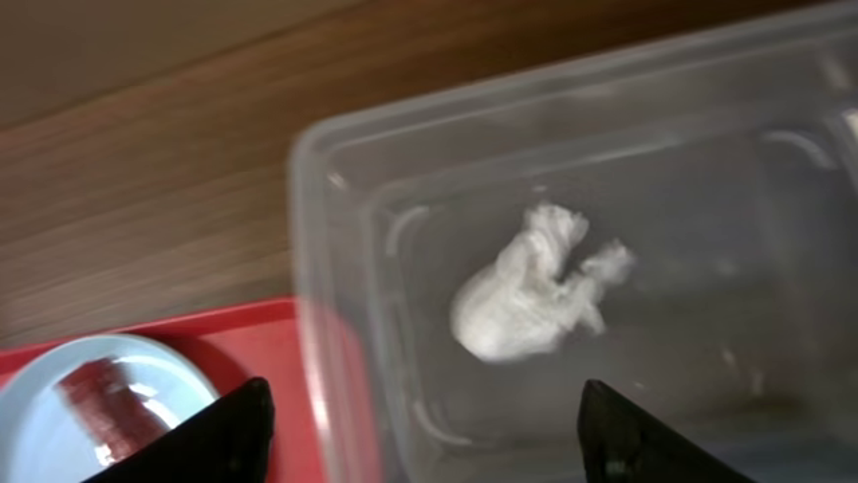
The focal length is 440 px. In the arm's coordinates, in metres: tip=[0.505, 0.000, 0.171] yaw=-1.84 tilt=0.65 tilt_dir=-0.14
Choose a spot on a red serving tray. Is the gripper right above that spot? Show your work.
Red serving tray: pixel (236, 340)
Where the gripper would land: (453, 359)
Offset right in the picture ≈ -0.140 m
Offset up in the picture ≈ 0.009 m
Picture right, in the arm's axes = (cos(yaw), sin(yaw)) = (cos(-1.84), sin(-1.84)) = (-0.266, -0.964)
Picture up, in the arm's axes = (-sin(yaw), cos(yaw)) = (0.964, -0.266)
Move = offset right × picture right + offset up × picture up = -0.140 × (-0.266, -0.964) + 0.009 × (0.964, -0.266) = (0.046, 0.133) m
New position = tip + move = (0.505, 0.000) + (0.046, 0.133) = (0.551, 0.133) m
Length of the move = √(0.046² + 0.133²) = 0.141 m
Lined up (within 0.02 m)? 0.141 ≥ 0.02, so no
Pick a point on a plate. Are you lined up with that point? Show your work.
Plate: pixel (51, 454)
Where the gripper would land: (453, 359)
Offset right in the picture ≈ -0.257 m
Offset up in the picture ≈ -0.064 m
Picture right, in the arm's axes = (cos(yaw), sin(yaw)) = (cos(-1.84), sin(-1.84)) = (-0.266, -0.964)
Picture up, in the arm's axes = (-sin(yaw), cos(yaw)) = (0.964, -0.266)
Move = offset right × picture right + offset up × picture up = -0.257 × (-0.266, -0.964) + (-0.064) × (0.964, -0.266) = (0.007, 0.265) m
New position = tip + move = (0.505, 0.000) + (0.007, 0.265) = (0.512, 0.265) m
Length of the move = √(0.007² + 0.265²) = 0.265 m
Lined up (within 0.02 m)? 0.265 ≥ 0.02, so no
